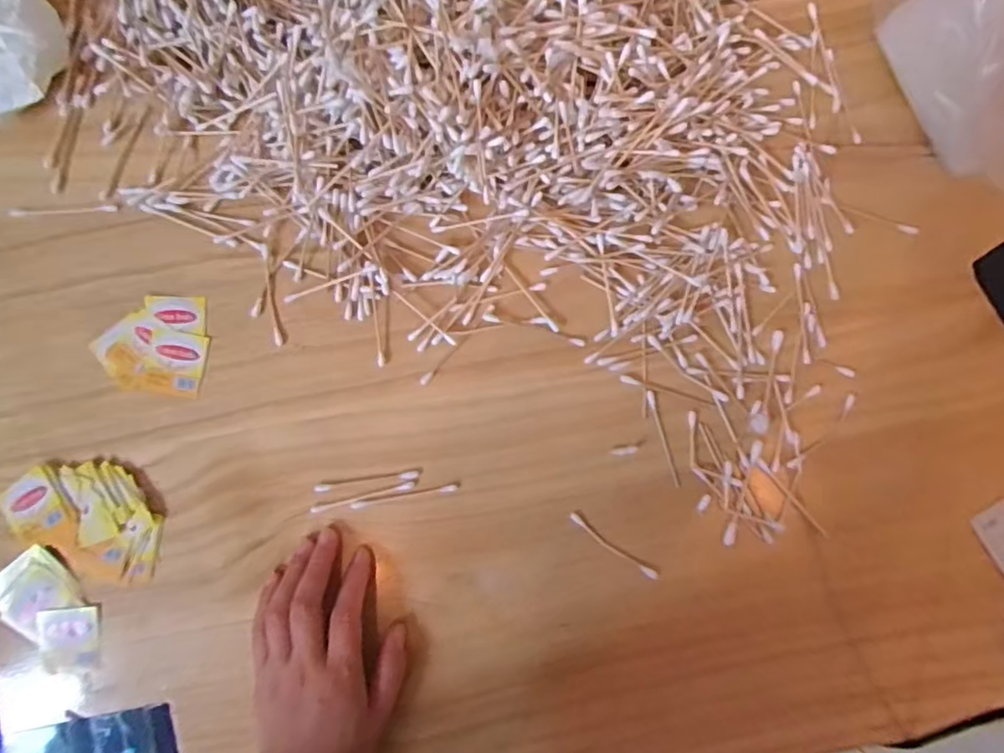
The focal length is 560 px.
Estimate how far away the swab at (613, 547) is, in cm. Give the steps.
Edges: (570, 514), (658, 578)
Real span ≈ 7.4 cm
Apparent span = √((658 − 570)² + (578 − 514)²) = 109 px
Depth = focal length × real span ÷ apparent span = 560 × 7.4 ÷ 109 = 38.0 cm
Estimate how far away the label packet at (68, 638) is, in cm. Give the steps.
Edges: (68, 608), (68, 673)
Real span ≈ 4.3 cm
Apparent span = 673 − 608 = 65 px
Depth = focal length × real span ÷ apparent span = 560 × 4.3 ÷ 65 = 37.0 cm
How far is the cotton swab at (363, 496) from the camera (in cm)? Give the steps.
Edges: (309, 510), (416, 484)
Real span ≈ 7.5 cm
Apparent span = √((416 − 309)² + (510 − 484)²) = 110 px
Depth = focal length × real span ÷ apparent span = 560 × 7.5 ÷ 110 = 38.2 cm
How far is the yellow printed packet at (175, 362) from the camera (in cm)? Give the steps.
Edges: (179, 331), (179, 394)
Real span ≈ 4.3 cm
Apparent span = 394 − 331 = 63 px
Depth = focal length × real span ÷ apparent span = 560 × 4.3 ÷ 63 = 38.2 cm
